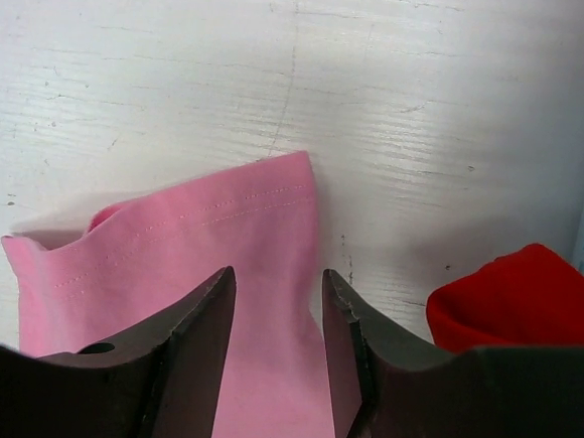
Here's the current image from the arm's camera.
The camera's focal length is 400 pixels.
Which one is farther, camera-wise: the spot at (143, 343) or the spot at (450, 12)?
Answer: the spot at (450, 12)
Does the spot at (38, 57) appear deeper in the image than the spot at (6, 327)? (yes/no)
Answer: no
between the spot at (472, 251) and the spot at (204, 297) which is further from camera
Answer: the spot at (472, 251)
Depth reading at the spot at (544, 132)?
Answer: 16.1 cm
